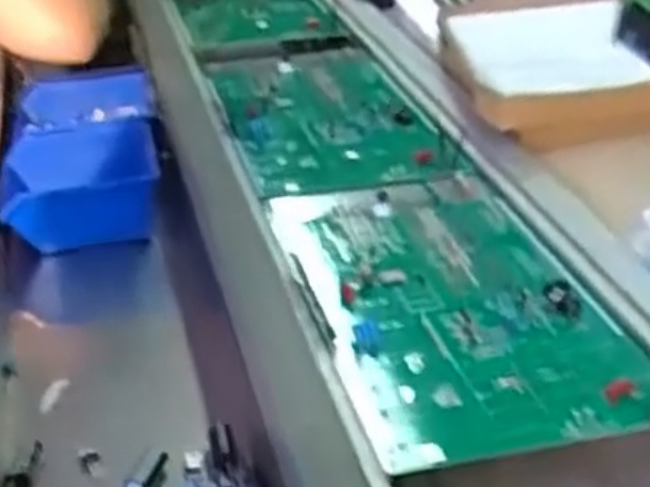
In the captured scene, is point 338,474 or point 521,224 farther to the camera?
point 521,224

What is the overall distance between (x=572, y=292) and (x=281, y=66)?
0.51 meters

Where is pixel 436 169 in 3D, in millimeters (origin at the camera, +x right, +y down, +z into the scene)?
(95, -63, 827)

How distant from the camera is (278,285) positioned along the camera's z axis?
25.94 inches

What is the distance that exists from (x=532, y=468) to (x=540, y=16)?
52.0 cm

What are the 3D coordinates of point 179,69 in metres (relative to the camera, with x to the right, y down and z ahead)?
(-0.147, -0.176, 0.971)

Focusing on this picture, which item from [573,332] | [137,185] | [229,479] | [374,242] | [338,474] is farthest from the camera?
[137,185]

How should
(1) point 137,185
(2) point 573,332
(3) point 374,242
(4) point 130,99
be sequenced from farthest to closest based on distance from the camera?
(4) point 130,99 → (1) point 137,185 → (3) point 374,242 → (2) point 573,332

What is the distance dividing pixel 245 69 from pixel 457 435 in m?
0.63

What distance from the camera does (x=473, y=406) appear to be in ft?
1.83

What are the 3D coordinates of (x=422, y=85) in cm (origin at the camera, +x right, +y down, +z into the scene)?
(10.3, -16.8, 103.3)

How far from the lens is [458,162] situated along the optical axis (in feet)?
2.71

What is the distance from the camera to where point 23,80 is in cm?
102.5

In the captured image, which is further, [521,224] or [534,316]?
[521,224]

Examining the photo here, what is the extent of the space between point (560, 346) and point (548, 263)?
3.94 inches

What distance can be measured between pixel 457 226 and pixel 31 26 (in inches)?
20.76

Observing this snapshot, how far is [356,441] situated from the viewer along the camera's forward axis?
0.51 metres

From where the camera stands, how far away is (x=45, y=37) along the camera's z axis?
1007 mm

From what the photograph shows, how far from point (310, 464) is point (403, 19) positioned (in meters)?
0.85

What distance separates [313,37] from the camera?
1.17m

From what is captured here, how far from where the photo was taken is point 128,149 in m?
0.86

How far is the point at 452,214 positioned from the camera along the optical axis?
0.77 meters
